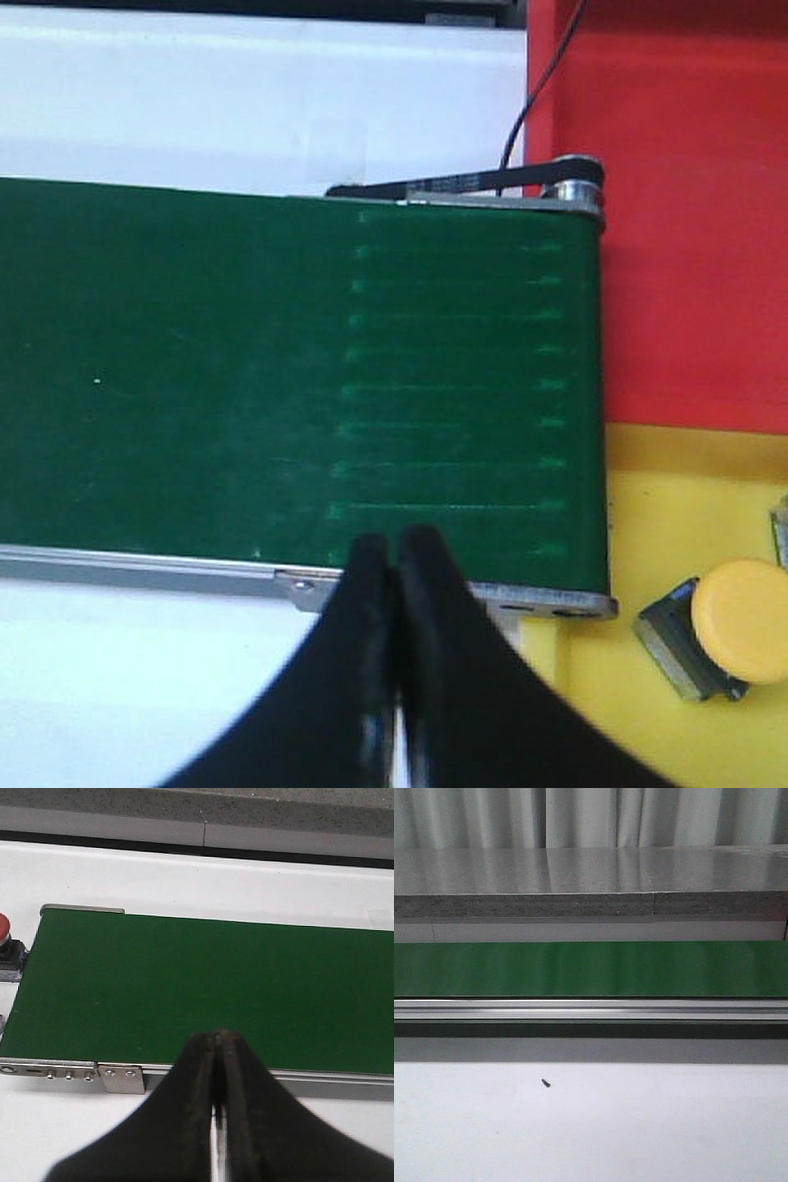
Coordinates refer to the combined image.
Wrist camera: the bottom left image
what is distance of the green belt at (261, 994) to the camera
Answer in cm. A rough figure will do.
35
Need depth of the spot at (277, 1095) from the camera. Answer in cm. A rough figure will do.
8
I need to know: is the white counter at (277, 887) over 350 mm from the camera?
yes
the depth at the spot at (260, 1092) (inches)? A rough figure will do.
3
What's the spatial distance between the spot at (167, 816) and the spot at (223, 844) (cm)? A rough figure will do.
9
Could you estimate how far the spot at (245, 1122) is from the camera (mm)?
68
